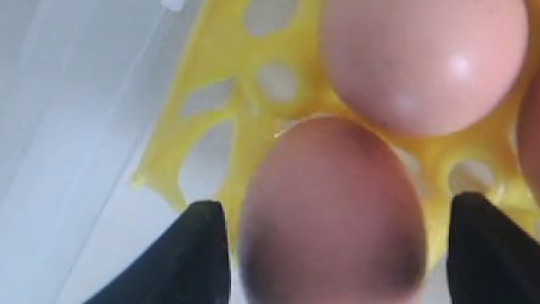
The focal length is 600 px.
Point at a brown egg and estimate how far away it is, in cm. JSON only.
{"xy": [332, 251], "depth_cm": 10.6}
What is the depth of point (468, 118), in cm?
11.5
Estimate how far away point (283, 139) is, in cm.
12.7
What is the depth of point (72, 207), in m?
0.206
